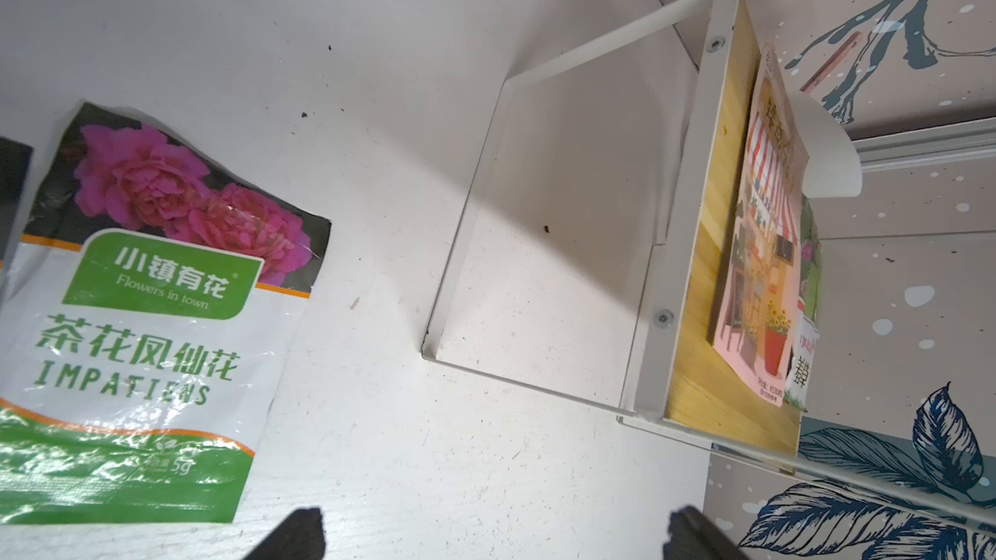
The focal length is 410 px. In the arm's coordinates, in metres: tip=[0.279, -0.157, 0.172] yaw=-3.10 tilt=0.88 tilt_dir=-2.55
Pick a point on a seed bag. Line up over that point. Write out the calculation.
Seed bag: pixel (162, 270)
Where the gripper would land: (272, 389)
Error right in the picture: about -0.042 m
Error up in the picture: about 0.057 m
Picture right, in the arm's axes = (cos(yaw), sin(yaw)) = (cos(-3.10), sin(-3.10)) = (-0.999, -0.042)
Picture up, in the arm's axes = (-sin(yaw), cos(yaw)) = (0.042, -0.999)
Move = error right * picture right + error up * picture up = -0.042 * (-0.999, -0.042) + 0.057 * (0.042, -0.999) = (0.044, -0.055) m
Target = tip + move = (0.279, -0.157) + (0.044, -0.055) = (0.323, -0.212) m
Distance to move = sqrt(0.044^2 + (-0.055)^2) = 0.070 m
Lined up before the move (within 0.02 m)? 0.070 >= 0.02, so no
